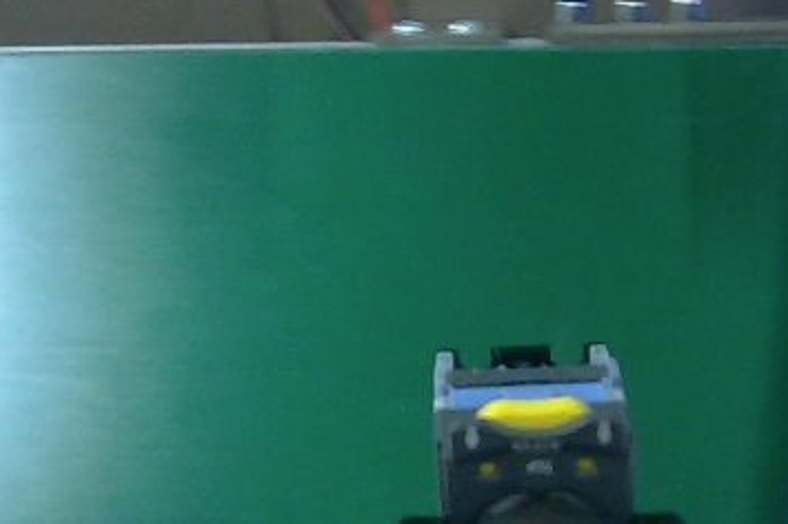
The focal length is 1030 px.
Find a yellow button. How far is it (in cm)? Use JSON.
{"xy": [527, 416], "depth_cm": 15.4}
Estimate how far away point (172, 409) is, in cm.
27.9
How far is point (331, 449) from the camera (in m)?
0.28
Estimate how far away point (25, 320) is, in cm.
27.4
